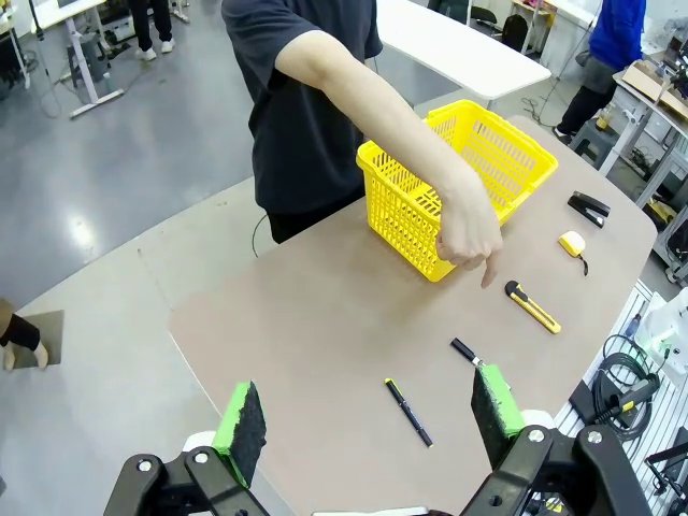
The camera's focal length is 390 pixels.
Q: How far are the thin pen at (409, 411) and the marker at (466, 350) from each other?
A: 0.15 metres
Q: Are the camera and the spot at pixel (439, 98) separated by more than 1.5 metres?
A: yes
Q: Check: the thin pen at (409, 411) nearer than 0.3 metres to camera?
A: no
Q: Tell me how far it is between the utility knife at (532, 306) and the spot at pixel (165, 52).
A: 3.79 metres
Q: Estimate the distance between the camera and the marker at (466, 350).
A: 0.65 metres
